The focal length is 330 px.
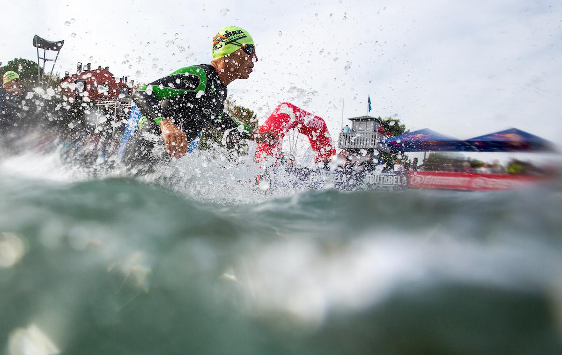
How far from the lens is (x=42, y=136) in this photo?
2801 millimetres

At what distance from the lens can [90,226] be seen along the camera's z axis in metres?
1.07

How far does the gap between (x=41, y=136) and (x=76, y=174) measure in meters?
1.40

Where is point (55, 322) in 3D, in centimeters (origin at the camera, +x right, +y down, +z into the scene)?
(-58, 37, 84)

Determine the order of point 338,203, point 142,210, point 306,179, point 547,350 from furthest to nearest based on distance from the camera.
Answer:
1. point 306,179
2. point 338,203
3. point 142,210
4. point 547,350

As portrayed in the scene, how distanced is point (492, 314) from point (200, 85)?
249 cm

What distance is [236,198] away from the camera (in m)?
2.48

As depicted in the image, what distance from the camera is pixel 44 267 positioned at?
94cm

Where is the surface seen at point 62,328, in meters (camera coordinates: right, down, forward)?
(-0.55, 0.38, 0.83)

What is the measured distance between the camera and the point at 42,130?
3150 millimetres

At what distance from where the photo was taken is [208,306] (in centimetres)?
89

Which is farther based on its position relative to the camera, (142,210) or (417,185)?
(417,185)

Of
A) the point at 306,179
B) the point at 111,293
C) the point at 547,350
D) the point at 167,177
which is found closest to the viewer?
the point at 547,350

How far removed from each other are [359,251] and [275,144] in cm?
294

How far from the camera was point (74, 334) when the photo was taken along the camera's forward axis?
32.6 inches

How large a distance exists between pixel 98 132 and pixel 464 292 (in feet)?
10.7

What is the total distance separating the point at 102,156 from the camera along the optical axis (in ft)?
8.26

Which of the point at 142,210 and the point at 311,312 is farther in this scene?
the point at 142,210

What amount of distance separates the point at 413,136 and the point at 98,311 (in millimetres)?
12058

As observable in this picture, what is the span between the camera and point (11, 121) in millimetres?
3682

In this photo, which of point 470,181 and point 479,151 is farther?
point 479,151

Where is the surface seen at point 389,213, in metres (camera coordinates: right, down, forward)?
(0.41, 0.14, 1.25)

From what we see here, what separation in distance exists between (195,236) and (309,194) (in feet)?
3.01
